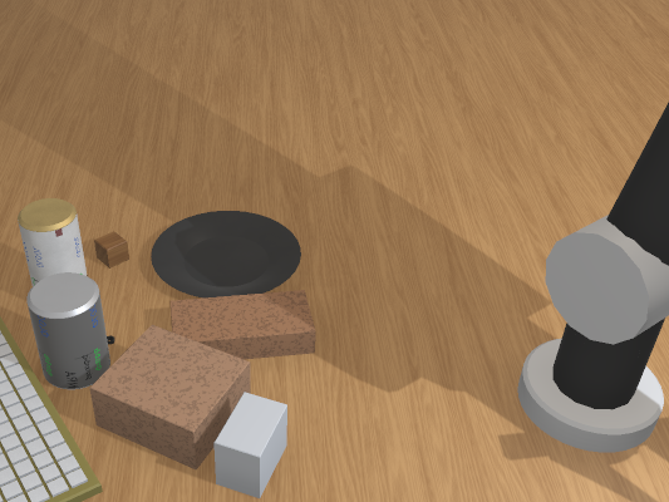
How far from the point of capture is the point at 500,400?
916 millimetres

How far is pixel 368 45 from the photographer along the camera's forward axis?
1671mm

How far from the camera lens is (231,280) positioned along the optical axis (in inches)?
41.40

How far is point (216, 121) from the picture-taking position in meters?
1.396

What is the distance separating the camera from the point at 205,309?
37.67 inches

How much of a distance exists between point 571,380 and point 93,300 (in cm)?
49.4

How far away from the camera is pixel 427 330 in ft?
3.287

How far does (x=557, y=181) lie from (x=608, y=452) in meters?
0.532

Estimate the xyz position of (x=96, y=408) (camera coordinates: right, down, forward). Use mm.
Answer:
(-242, 160, 832)

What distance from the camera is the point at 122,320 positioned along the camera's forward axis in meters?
0.984

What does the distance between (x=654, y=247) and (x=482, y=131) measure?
0.695 m

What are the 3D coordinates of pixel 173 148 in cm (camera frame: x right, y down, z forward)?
(-25.3, -16.1, 131.7)

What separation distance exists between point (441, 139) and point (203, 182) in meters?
0.396

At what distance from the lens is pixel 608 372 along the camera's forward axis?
83.6 centimetres

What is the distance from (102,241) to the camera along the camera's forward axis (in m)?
1.058

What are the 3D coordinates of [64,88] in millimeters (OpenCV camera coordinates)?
(-475, -287, 1468)
